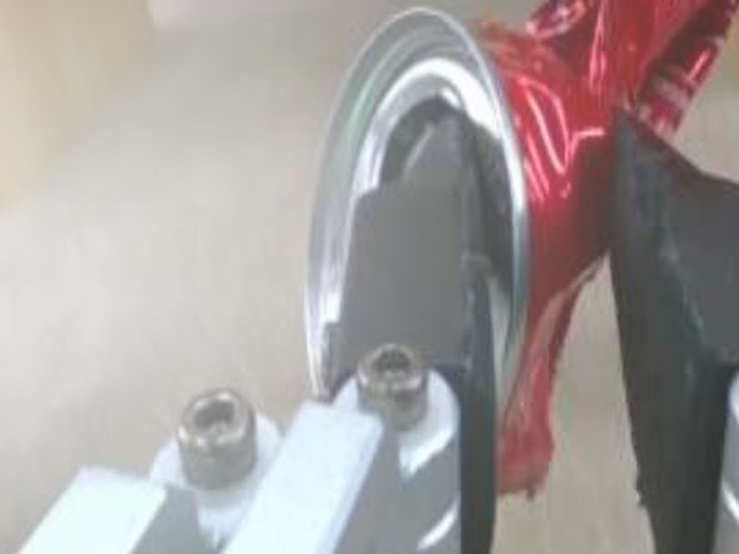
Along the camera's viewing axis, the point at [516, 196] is 11.3 centimetres out.
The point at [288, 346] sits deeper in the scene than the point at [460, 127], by 54.0 centimetres.
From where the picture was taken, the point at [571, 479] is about 50.1 centimetres away.
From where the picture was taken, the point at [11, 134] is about 90.3 centimetres away.
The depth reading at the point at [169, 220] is 84.8 centimetres.
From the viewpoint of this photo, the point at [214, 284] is 74.9 centimetres away.
